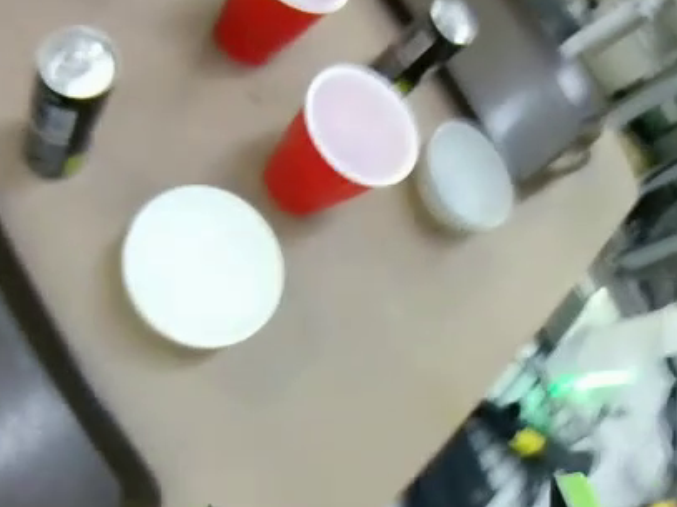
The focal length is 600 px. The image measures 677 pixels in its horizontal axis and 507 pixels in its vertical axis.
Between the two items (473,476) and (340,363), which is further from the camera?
(473,476)

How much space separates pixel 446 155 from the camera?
610mm

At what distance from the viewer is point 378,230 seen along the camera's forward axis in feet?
1.806

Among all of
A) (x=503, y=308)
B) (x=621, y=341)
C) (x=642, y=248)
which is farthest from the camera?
(x=642, y=248)

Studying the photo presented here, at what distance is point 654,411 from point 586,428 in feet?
0.892

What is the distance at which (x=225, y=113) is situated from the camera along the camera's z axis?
0.490 meters

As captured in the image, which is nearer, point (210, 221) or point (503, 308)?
point (210, 221)

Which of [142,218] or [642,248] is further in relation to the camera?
[642,248]

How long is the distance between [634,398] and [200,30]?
0.887 metres

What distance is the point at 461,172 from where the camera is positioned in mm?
606

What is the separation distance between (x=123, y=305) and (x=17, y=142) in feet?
0.465

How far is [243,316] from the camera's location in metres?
0.417

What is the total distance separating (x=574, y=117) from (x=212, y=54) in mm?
528

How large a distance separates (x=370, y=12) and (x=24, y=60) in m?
0.376

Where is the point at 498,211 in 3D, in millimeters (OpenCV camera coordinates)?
(163, -43, 603)

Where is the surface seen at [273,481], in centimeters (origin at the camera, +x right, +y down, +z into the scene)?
(-4.9, 16.8, 42.4)

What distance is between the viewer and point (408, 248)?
567mm

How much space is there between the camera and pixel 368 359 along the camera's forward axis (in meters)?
0.506

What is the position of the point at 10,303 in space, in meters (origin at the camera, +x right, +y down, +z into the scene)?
(-0.209, 0.030, 0.346)

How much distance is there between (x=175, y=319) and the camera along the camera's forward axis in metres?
0.399

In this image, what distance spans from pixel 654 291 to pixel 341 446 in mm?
2565

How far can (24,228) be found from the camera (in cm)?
37.1

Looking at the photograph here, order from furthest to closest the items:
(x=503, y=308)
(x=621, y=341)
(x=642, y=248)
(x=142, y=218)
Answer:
(x=642, y=248) → (x=621, y=341) → (x=503, y=308) → (x=142, y=218)
